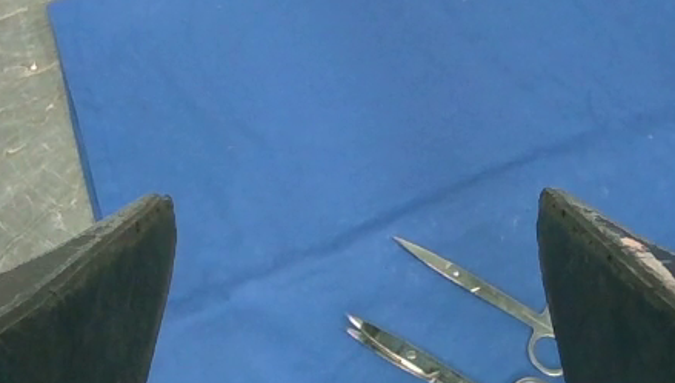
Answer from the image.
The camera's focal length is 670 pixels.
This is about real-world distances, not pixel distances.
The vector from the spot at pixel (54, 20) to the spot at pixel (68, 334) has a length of 51.9 cm.
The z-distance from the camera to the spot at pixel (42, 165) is 49.1 cm.
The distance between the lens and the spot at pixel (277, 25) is 54.5 cm.
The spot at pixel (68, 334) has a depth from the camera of 9.7 cm.
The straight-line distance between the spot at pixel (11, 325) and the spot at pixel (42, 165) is 44.7 cm.
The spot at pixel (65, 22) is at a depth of 54.9 cm.
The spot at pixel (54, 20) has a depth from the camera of 54.9 cm.
